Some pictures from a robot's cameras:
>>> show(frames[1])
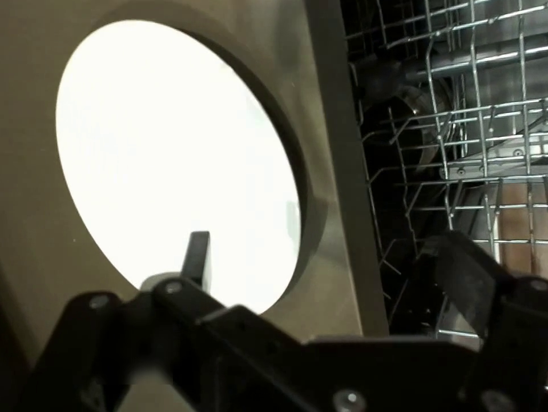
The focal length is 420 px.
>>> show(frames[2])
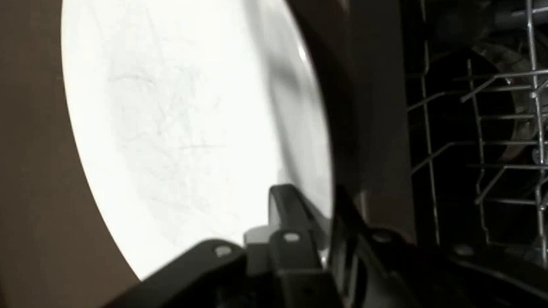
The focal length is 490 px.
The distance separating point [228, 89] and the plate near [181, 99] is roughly 3.1 centimeters.
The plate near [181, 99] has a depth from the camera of 21.0 centimeters.
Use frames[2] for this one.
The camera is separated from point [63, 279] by 40.8 centimeters.
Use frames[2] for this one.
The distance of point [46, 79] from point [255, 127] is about 21.4 centimeters.
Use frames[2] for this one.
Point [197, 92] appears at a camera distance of 20.1 centimeters.
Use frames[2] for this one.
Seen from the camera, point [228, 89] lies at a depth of 18.8 centimeters.
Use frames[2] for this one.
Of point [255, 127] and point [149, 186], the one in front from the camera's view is point [255, 127].
